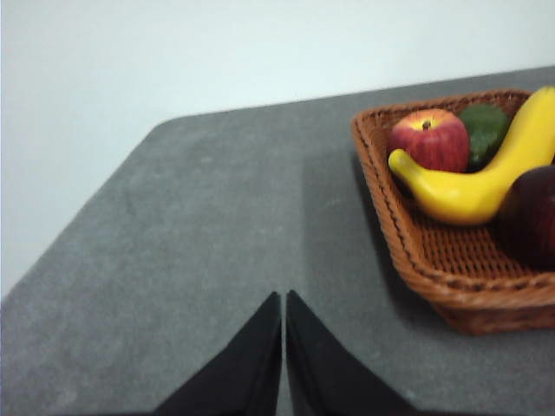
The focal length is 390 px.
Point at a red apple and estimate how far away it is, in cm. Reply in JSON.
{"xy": [432, 134], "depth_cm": 32.4}
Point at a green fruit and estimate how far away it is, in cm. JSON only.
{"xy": [486, 121], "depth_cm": 36.2}
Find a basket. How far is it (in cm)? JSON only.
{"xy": [479, 288], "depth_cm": 19.8}
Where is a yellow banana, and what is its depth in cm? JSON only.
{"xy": [453, 198], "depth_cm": 28.9}
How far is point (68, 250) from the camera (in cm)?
39.4
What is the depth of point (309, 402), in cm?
8.3
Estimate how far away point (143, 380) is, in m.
0.253
